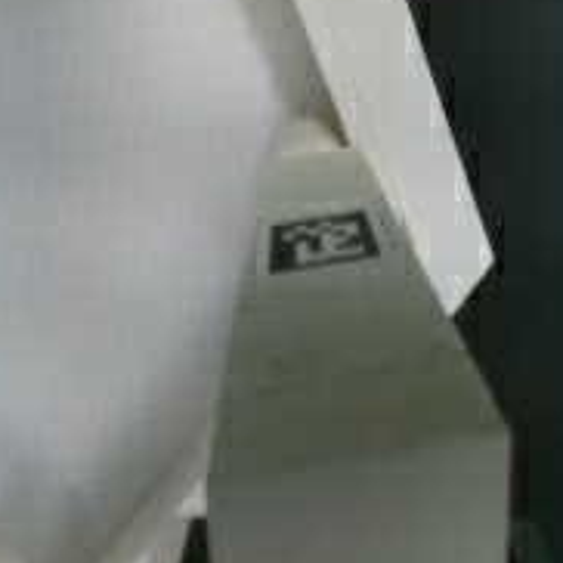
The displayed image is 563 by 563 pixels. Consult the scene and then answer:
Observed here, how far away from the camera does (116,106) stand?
0.589ft

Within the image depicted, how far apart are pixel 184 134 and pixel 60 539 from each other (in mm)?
112

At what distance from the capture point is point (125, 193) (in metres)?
0.185

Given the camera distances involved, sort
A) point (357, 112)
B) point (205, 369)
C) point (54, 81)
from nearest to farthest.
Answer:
point (357, 112) < point (54, 81) < point (205, 369)

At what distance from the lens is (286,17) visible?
0.175 meters

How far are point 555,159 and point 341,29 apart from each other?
100mm

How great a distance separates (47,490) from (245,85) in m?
0.125

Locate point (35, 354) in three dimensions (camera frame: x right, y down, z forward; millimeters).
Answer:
(-95, 16, 196)

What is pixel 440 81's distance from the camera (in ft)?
0.600

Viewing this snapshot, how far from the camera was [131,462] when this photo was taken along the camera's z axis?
0.206 m

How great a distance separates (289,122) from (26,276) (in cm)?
10.4

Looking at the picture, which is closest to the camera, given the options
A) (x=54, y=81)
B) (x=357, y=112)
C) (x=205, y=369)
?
(x=357, y=112)

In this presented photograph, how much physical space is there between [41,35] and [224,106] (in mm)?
63

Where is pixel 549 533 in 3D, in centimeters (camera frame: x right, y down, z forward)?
(12.8, 6.8, 22.6)

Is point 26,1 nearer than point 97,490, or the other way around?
point 26,1

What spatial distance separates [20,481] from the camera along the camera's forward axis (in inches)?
8.12

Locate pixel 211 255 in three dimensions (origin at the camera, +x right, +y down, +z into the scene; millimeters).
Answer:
(-27, -6, 191)

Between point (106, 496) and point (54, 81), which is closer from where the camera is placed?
point (54, 81)

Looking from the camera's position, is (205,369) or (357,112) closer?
(357,112)

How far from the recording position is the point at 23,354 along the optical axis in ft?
0.643

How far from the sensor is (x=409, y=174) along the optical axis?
161mm

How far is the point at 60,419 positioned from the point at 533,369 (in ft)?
0.653

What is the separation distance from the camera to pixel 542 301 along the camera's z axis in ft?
0.664
